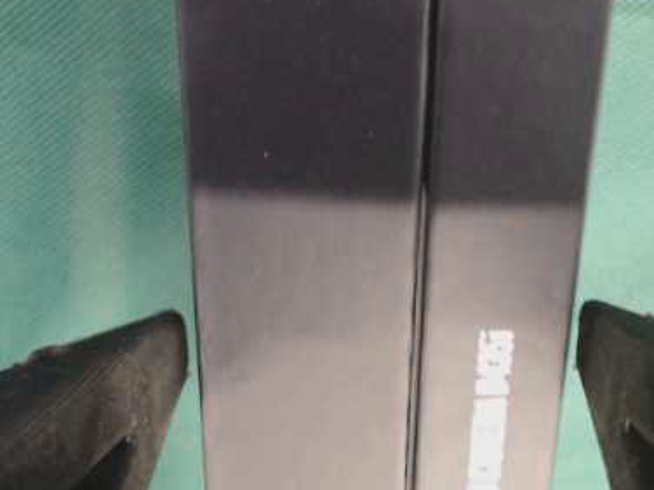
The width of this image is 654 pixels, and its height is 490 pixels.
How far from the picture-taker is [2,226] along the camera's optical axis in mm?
248

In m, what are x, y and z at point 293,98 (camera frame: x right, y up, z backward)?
(-0.004, 0.018, -0.137)

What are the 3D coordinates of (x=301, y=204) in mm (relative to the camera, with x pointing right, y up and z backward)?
(-3, 5, -144)

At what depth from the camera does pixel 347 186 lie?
0.142 metres

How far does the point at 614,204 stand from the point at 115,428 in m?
0.135

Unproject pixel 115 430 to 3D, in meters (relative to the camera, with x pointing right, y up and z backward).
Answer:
(-0.026, -0.023, -0.138)

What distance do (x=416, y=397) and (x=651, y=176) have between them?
0.336 feet

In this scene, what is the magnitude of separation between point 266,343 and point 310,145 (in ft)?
0.096

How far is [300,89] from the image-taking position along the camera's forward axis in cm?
13.7

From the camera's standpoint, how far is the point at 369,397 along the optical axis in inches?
6.13

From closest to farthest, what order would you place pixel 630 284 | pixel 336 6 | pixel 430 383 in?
pixel 336 6 < pixel 430 383 < pixel 630 284

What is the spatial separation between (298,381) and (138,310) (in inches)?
4.23

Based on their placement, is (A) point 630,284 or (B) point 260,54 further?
(A) point 630,284

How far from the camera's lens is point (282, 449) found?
0.161 m

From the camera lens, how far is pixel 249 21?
13.4cm

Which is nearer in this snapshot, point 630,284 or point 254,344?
point 254,344

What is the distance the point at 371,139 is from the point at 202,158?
2.1 cm

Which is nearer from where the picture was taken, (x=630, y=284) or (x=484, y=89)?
(x=484, y=89)

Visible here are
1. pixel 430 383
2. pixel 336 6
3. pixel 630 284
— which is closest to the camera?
pixel 336 6

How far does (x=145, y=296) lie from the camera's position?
254 mm

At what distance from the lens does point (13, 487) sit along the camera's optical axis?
0.351ft

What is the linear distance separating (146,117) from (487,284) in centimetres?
11.0

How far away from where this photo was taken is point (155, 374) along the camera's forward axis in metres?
0.152
